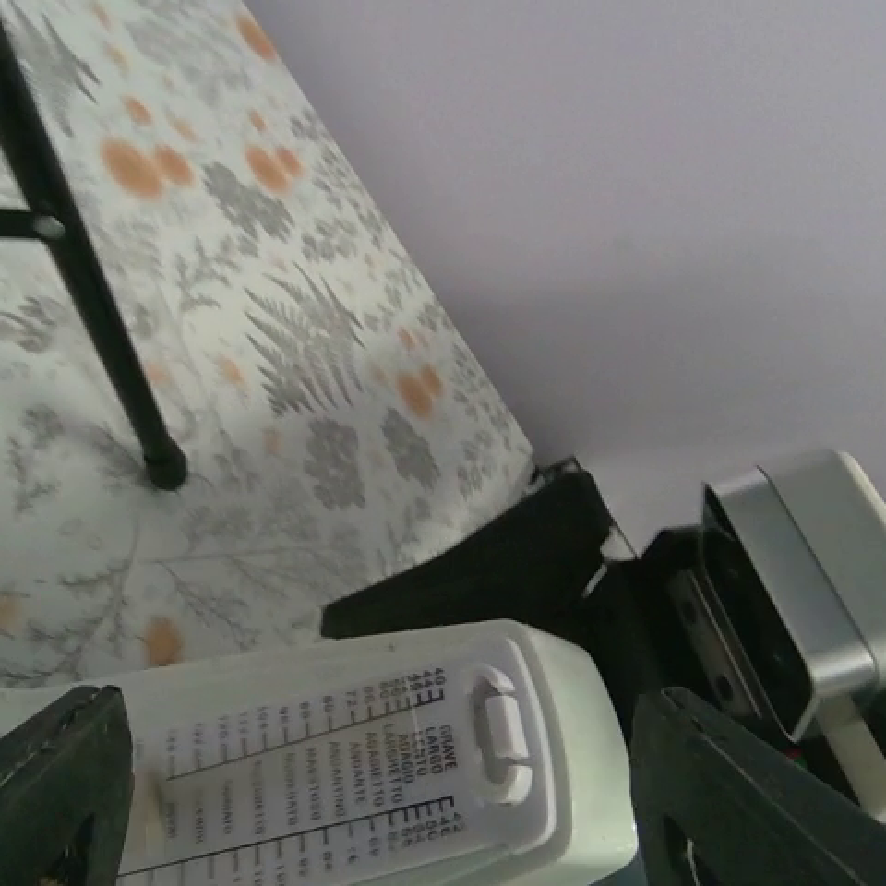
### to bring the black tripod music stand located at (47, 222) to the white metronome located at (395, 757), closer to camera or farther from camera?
closer

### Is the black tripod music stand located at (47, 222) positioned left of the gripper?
yes

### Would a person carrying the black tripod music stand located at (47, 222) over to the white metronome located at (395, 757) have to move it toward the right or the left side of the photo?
right

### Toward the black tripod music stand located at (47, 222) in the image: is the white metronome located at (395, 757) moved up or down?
up

